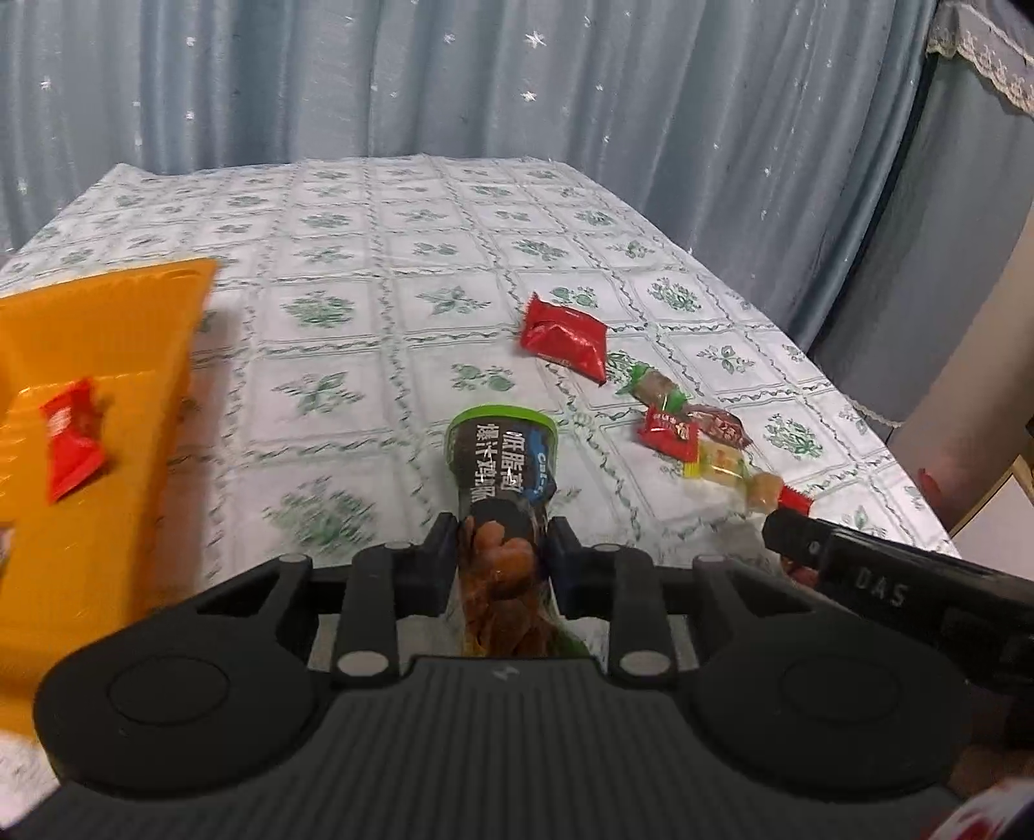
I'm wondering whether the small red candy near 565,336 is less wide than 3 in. yes
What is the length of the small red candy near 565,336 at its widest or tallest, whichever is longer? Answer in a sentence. Measured along its longest side, the small red candy near 565,336 is about 2 in.
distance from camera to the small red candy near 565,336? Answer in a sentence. The camera depth at the small red candy near 565,336 is 12 in.
